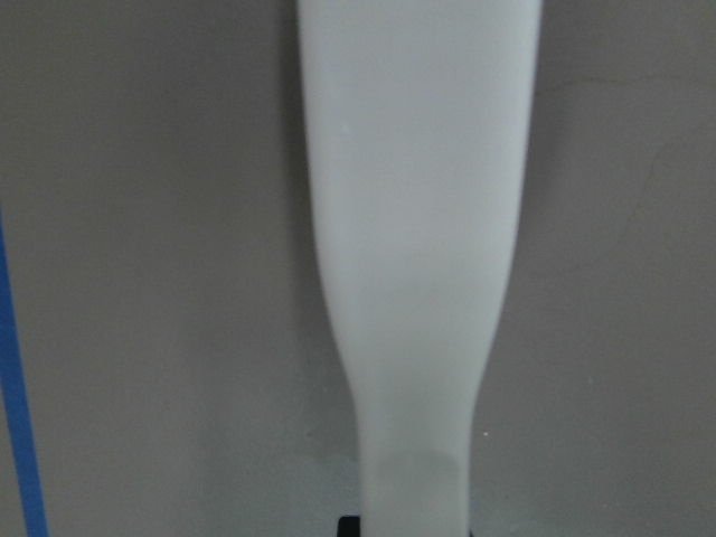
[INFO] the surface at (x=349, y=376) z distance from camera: 0.17 m
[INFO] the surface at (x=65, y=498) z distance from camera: 0.23 m
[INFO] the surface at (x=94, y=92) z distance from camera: 0.17 m
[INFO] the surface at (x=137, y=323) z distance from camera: 0.20 m
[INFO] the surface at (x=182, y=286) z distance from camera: 0.20 m
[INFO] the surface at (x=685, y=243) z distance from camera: 0.19 m
